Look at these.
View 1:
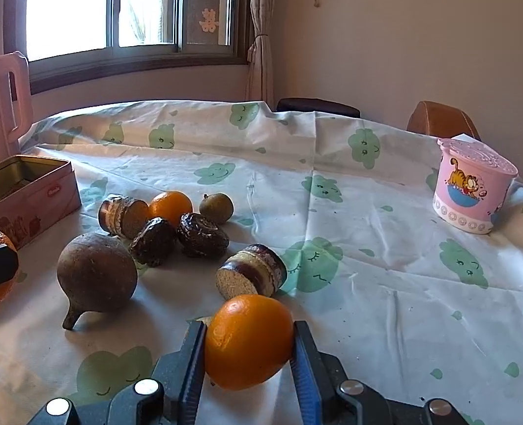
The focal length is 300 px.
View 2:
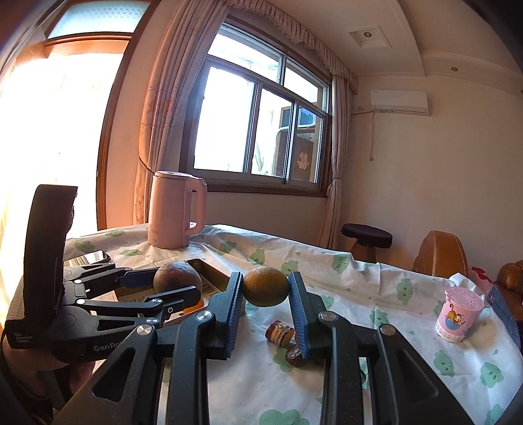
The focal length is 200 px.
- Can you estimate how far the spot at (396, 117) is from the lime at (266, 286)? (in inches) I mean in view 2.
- 110.1 inches
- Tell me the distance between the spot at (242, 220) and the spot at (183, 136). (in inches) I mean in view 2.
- 32.3 inches
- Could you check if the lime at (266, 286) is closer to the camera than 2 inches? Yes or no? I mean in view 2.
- no
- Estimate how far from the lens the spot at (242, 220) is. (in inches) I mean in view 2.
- 65.2 inches
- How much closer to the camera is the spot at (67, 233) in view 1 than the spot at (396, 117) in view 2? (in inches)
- 64.2 inches
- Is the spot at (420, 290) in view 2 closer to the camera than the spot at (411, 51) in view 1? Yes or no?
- yes
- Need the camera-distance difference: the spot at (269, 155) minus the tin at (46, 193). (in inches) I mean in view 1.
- 6.5 inches
